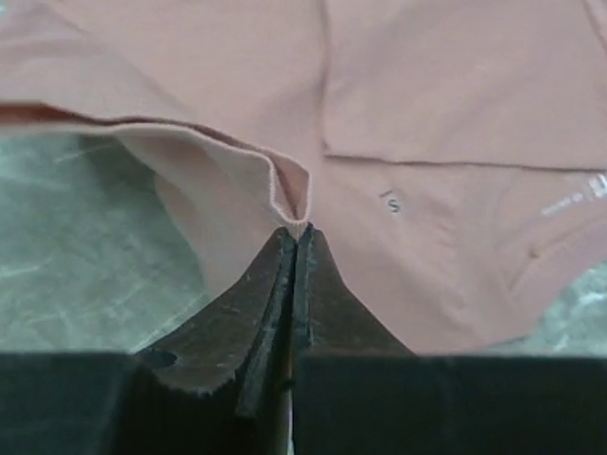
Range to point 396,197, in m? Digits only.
0.34
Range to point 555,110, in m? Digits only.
0.35
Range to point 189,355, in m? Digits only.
0.08
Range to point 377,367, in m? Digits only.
0.03
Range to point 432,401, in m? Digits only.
0.03
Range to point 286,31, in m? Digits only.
0.32
